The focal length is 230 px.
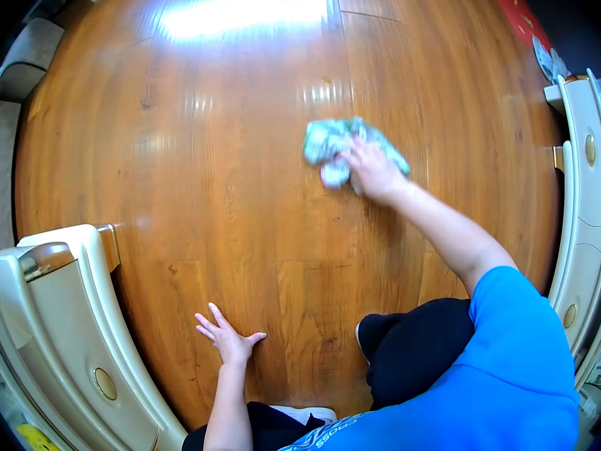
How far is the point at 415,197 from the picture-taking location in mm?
346

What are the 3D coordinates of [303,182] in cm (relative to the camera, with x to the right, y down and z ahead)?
(0.5, -8.4, 44.4)

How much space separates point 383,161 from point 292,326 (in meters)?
0.398

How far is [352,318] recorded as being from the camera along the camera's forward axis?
496 mm

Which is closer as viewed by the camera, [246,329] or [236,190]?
[236,190]

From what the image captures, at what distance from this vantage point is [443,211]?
310mm

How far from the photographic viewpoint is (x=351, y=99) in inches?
16.72

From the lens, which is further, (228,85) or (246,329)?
(246,329)

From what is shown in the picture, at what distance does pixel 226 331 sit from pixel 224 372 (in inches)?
3.59

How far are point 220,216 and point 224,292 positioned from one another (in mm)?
165

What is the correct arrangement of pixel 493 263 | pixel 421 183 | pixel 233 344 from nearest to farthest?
pixel 493 263
pixel 233 344
pixel 421 183

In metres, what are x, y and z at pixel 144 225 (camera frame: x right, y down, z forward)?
(-0.360, -0.004, 0.447)

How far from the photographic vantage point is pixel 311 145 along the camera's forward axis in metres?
0.406

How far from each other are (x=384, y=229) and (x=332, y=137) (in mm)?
217

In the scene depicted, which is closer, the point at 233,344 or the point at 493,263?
the point at 493,263

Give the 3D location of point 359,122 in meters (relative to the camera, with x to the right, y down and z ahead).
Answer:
(0.114, -0.204, 0.414)

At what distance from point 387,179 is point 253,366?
532 mm

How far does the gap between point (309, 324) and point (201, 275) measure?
0.266 m

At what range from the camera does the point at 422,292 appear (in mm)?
497

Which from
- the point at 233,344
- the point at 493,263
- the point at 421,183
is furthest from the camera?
the point at 421,183

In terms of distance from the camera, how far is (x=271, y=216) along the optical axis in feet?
1.487

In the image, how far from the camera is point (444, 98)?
0.428 meters

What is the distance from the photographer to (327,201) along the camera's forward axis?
0.451 meters
